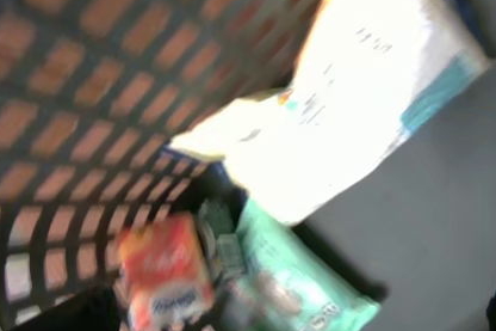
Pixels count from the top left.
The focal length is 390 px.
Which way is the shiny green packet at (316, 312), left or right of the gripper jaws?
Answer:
That's right.
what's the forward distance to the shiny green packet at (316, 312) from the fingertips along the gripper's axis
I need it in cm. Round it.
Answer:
It's 14 cm.
